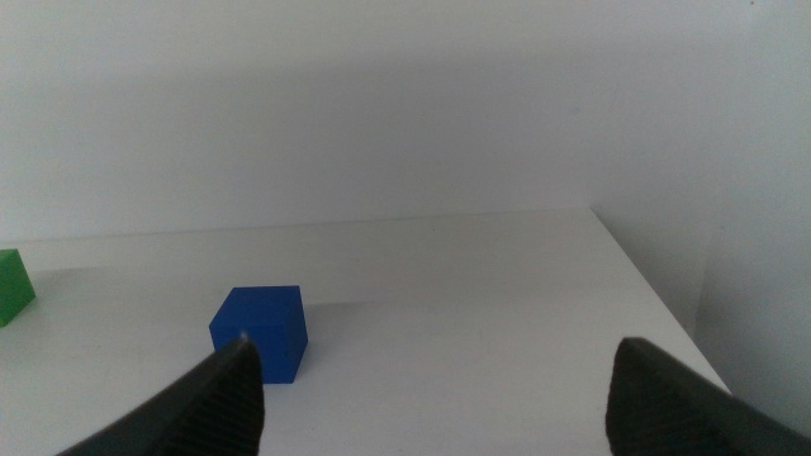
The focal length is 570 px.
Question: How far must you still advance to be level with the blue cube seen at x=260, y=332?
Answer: 23.9cm

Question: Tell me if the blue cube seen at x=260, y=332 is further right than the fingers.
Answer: no

